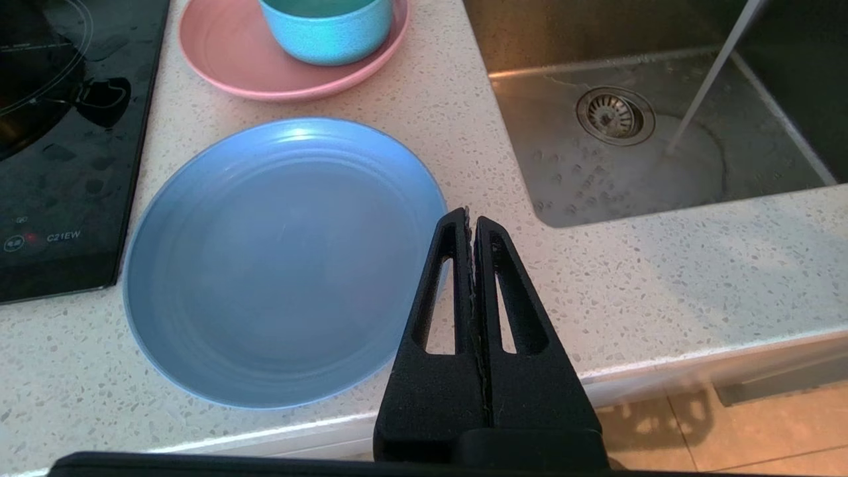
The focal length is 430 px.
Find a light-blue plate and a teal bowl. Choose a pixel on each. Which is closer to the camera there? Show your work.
Light-blue plate: pixel (281, 242), depth ≈ 30.0 cm
Teal bowl: pixel (331, 32), depth ≈ 33.7 cm
Depths: 30.0 < 33.7
Answer: light-blue plate
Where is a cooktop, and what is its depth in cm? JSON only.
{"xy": [81, 45], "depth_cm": 39.4}
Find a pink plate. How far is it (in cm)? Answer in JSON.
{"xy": [234, 53], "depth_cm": 38.7}
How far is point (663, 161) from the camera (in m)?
0.62
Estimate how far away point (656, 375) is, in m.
0.28
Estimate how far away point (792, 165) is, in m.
0.61
